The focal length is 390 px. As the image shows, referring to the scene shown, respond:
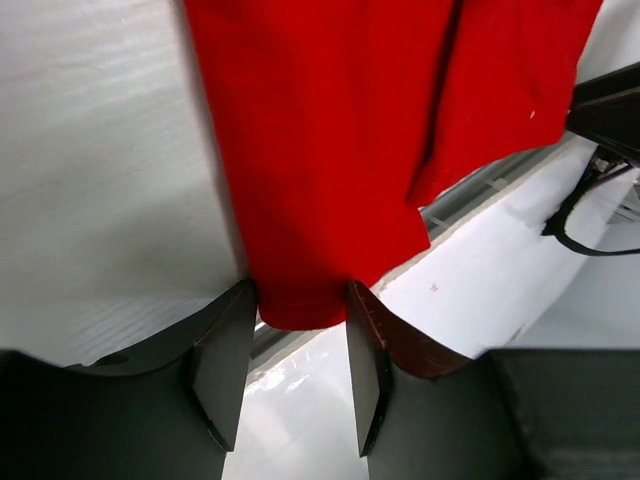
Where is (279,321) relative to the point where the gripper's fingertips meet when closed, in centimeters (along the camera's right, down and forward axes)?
(-0.7, 1.3, 0.1)

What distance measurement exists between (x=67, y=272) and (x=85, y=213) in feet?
0.056

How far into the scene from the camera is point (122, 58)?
0.261 feet

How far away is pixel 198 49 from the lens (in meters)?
0.088

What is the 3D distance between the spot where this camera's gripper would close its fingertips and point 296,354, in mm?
64

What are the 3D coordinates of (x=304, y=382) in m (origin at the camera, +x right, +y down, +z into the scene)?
(-0.005, 0.080, 0.226)

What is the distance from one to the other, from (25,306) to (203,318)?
0.043m

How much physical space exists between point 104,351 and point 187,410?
6.4 cm

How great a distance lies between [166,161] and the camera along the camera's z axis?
0.324 feet

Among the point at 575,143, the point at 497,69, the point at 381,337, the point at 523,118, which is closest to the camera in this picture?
the point at 381,337

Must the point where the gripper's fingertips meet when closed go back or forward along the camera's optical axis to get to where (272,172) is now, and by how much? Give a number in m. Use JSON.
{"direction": "back", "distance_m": 0.035}

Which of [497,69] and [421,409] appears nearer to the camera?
[421,409]

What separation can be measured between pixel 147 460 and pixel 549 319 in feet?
3.689

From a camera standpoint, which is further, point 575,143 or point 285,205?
point 575,143

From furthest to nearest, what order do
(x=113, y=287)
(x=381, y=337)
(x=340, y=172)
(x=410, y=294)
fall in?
1. (x=410, y=294)
2. (x=340, y=172)
3. (x=113, y=287)
4. (x=381, y=337)

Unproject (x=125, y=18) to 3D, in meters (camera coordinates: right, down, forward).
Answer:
(-0.037, -0.044, 0.076)

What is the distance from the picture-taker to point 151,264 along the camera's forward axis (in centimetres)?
11.4

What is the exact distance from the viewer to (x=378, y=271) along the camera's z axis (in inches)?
7.08

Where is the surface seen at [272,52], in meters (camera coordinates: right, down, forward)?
(-0.010, -0.047, 0.095)

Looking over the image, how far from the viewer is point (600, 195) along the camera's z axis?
52.7cm

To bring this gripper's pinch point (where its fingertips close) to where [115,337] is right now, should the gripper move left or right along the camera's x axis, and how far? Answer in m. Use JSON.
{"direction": "left", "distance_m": 0.055}

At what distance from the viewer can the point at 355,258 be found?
0.155 meters

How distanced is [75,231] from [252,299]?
0.199 feet

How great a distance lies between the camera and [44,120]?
77 mm

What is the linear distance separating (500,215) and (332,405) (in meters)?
0.186

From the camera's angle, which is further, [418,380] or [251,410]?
[251,410]

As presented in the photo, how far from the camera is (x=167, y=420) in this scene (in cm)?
6.4
